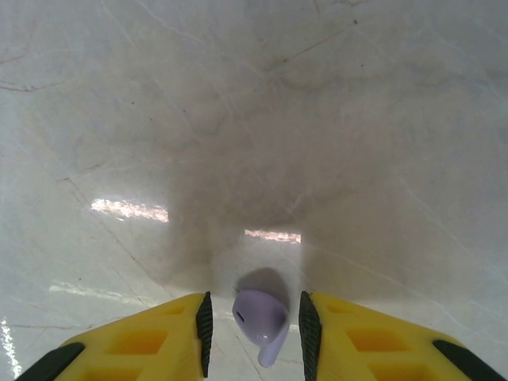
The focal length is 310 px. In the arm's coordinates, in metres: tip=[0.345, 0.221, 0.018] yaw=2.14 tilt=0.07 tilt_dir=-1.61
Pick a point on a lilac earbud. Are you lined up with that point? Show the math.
Lilac earbud: at (262, 317)
Going straight down, the gripper lands at: (255, 309)
Offset right in the picture ≈ 0.002 m
Offset up in the picture ≈ -0.002 m
Picture right, in the arm's axes = (cos(yaw), sin(yaw)) = (cos(2.14), sin(2.14)) = (-0.539, 0.842)
Picture up, in the arm's axes = (-sin(yaw), cos(yaw)) = (-0.842, -0.539)
Move = offset right × picture right + offset up × picture up = 0.002 × (-0.539, 0.842) + (-0.002) × (-0.842, -0.539) = (0.001, 0.003) m
Target = tip + move = (0.345, 0.221) + (0.001, 0.003) = (0.346, 0.224) m
Distance to move = √(0.001² + 0.003²) = 0.003 m
Lined up (within 0.02 m)? 0.003 < 0.02, so yes
